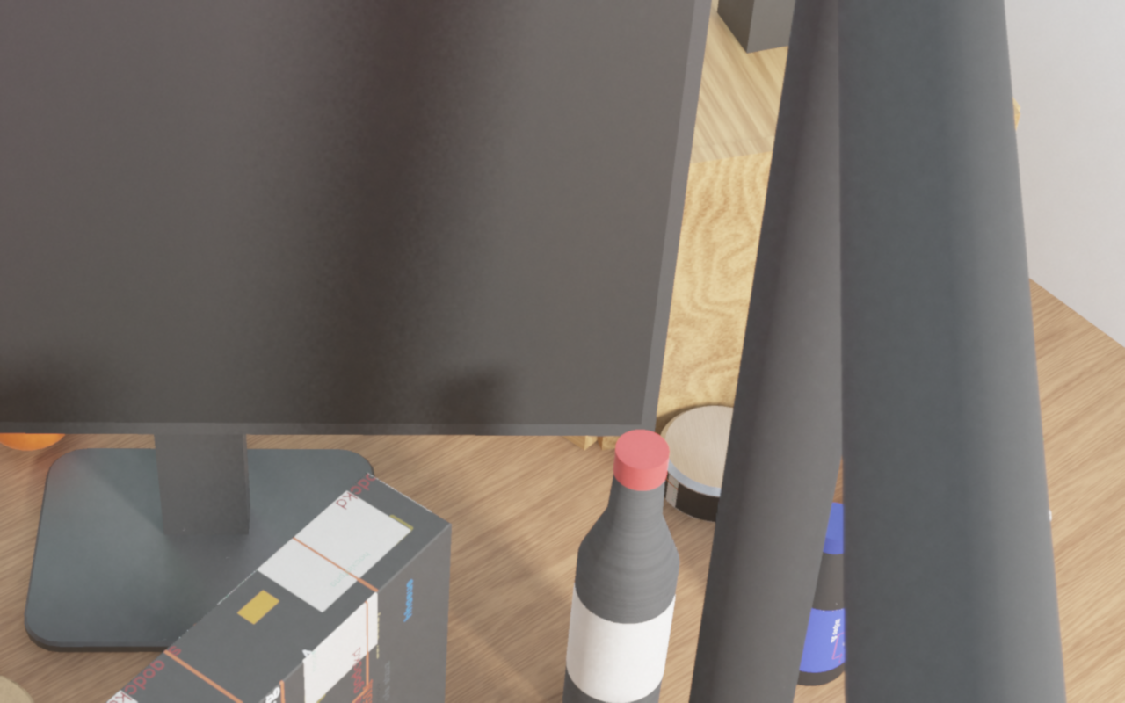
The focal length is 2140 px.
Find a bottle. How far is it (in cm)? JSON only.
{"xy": [624, 584], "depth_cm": 122.1}
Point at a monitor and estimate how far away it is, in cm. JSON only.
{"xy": [316, 260], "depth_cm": 123.2}
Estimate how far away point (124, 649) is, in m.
1.342
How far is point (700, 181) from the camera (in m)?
1.347
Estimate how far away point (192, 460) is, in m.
1.357
